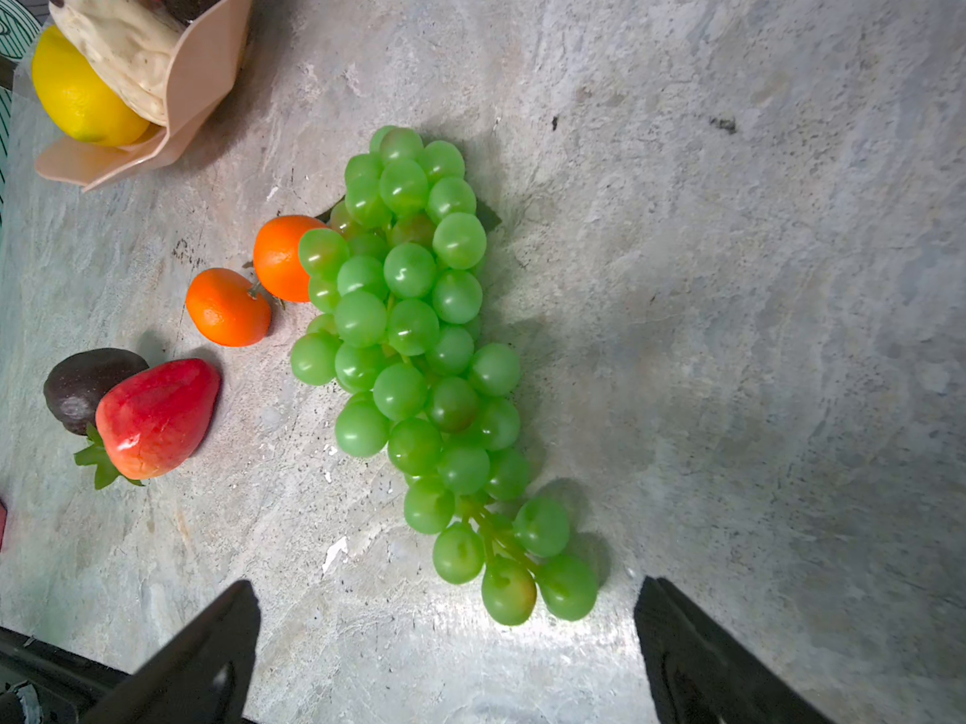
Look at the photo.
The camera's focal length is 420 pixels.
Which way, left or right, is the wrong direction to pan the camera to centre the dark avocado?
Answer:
right
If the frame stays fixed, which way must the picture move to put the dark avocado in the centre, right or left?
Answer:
right
